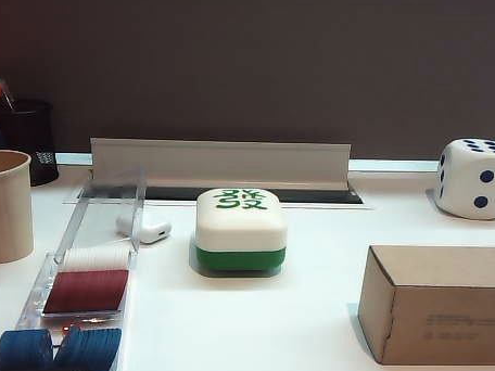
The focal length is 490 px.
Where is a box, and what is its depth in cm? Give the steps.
Position in the image: (438, 305)
Edges: (466, 247), (466, 363)
Apparent size = 363 − 247 = 116 px
Real size ≈ 8.8 cm
Depth = focal length × real size / apparent size = 490 × 8.8 / 116 = 37.2 cm
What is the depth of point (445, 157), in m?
0.620
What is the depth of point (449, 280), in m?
0.343
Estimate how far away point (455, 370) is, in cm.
36.1
